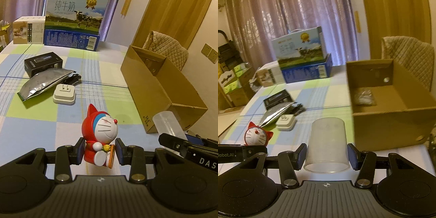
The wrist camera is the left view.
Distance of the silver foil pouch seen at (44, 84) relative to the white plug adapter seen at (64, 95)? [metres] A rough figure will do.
Approximately 0.07 m.
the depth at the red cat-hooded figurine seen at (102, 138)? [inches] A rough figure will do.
About 5 in.
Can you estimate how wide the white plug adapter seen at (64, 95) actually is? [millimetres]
63 mm
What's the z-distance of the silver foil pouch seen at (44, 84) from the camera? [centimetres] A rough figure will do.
Roughly 34 cm.
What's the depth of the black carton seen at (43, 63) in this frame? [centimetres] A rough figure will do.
Somewhere near 40 cm.
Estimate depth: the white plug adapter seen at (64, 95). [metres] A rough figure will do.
Close to 0.35 m.
